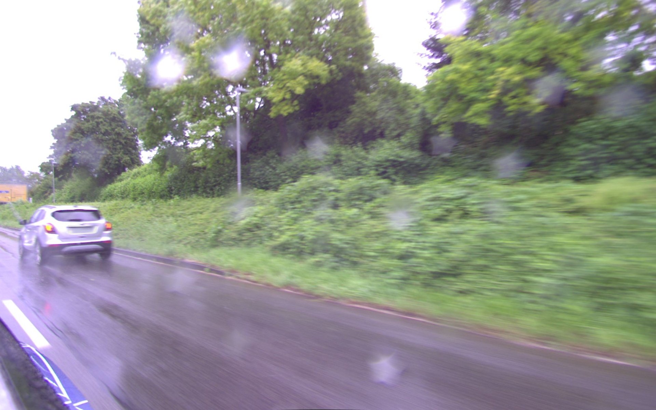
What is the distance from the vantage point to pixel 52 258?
807cm

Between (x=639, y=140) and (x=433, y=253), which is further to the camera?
(x=639, y=140)

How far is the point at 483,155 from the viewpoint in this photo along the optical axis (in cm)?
1370

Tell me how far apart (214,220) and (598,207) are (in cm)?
1056

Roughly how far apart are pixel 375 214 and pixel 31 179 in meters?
86.4

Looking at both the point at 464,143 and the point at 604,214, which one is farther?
the point at 464,143

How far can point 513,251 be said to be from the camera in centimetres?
512

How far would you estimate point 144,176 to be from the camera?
33.4 m

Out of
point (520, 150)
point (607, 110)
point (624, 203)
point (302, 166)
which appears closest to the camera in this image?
point (624, 203)

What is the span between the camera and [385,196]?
346 inches

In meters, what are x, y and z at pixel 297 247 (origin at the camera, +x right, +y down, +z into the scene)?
(-0.59, 0.99, 7.83)

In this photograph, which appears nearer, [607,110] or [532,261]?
[532,261]

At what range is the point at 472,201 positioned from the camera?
6747 mm

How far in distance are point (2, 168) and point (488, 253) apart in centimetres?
9111

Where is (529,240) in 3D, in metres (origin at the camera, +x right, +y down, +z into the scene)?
(3.18, 0.55, 5.25)

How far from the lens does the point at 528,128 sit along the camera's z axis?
13.2m

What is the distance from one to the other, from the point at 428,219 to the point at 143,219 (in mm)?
14032

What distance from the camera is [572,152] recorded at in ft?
32.7

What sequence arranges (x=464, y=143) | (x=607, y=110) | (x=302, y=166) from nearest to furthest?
(x=607, y=110) < (x=464, y=143) < (x=302, y=166)

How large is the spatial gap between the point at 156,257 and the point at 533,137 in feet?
45.3

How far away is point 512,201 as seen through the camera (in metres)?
6.68

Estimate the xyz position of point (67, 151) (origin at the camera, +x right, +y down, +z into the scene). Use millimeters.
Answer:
(-28769, -5740, 38352)

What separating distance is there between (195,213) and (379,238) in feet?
30.2
